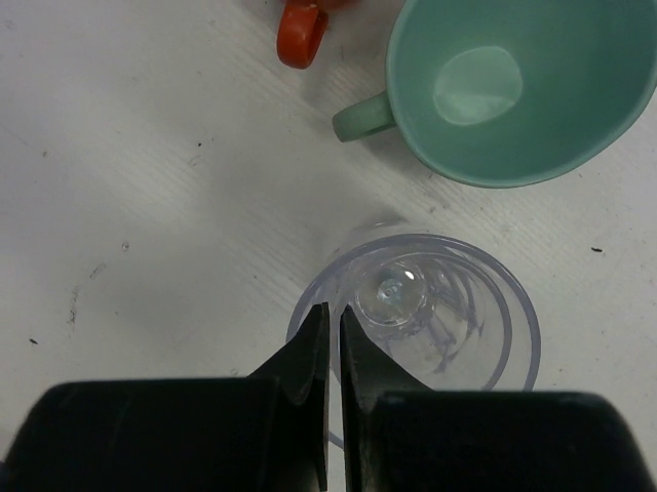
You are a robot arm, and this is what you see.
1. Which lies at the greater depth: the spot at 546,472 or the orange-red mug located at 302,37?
My answer is the orange-red mug located at 302,37.
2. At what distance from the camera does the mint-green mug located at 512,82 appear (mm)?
Depth: 188 mm.
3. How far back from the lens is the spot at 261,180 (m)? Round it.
About 0.21 m from the camera.
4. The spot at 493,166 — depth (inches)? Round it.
The spot at 493,166 sits about 6 in away.
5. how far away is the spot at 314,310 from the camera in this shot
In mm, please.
Approximately 141 mm.
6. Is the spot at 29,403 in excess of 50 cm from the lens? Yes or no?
No
